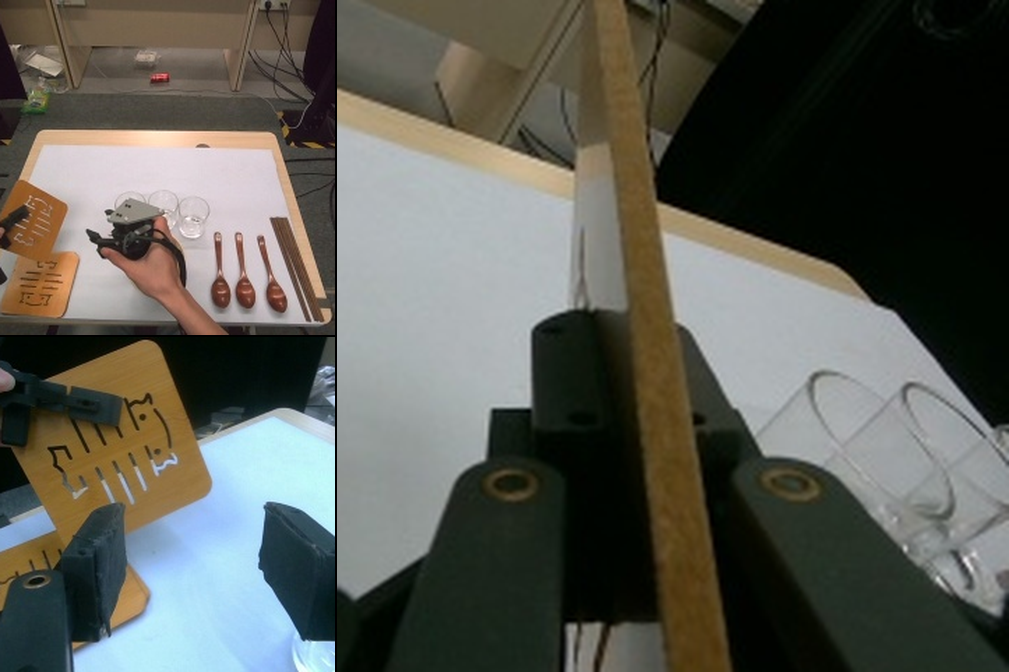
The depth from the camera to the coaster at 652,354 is 74 millimetres.
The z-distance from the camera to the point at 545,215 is 462 millimetres.
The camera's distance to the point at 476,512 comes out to 66 millimetres.
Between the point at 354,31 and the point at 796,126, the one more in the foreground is the point at 796,126.
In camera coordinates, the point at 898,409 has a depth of 353 millimetres.
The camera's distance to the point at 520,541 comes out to 62 millimetres.
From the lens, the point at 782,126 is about 1657 millimetres away.
